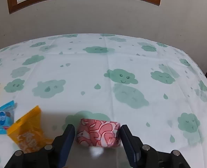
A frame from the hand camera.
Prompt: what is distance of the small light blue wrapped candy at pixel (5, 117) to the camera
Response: 10.5 cm

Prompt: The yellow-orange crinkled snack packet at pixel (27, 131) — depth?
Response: 9.0 cm

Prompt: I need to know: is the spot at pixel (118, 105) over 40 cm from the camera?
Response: no

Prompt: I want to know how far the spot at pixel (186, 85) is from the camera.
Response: 22.2 cm

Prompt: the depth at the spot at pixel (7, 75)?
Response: 20.2 cm

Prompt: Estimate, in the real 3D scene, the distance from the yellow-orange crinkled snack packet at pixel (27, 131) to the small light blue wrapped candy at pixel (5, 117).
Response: 6.3 cm

